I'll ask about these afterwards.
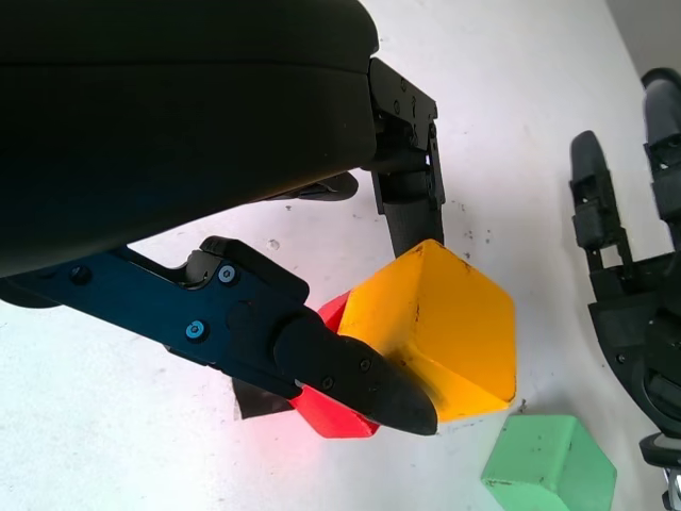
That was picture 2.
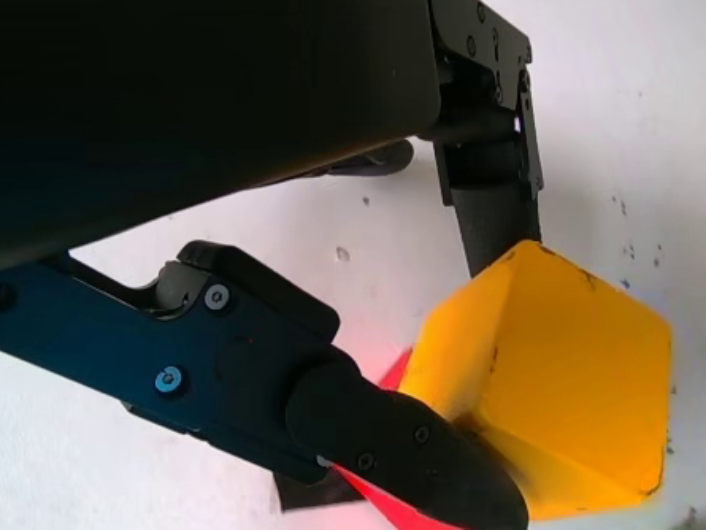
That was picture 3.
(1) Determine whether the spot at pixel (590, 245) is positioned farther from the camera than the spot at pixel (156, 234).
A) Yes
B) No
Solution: A) Yes
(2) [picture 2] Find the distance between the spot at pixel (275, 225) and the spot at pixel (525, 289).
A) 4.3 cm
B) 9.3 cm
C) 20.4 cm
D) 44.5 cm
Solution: C) 20.4 cm
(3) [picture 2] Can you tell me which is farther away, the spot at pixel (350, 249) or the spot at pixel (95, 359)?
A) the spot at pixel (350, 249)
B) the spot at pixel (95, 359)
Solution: A) the spot at pixel (350, 249)
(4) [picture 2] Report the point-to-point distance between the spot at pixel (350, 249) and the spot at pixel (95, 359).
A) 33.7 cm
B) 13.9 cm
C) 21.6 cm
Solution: B) 13.9 cm
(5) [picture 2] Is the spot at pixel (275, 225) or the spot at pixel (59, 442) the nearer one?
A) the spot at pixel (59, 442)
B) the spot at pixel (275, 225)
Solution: A) the spot at pixel (59, 442)
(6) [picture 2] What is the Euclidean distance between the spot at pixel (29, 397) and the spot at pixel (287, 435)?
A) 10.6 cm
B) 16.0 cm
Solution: A) 10.6 cm
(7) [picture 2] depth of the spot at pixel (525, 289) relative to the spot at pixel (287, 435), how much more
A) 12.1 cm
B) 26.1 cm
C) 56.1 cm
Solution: A) 12.1 cm
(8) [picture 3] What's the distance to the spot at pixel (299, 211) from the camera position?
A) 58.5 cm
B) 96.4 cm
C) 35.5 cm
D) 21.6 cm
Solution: D) 21.6 cm
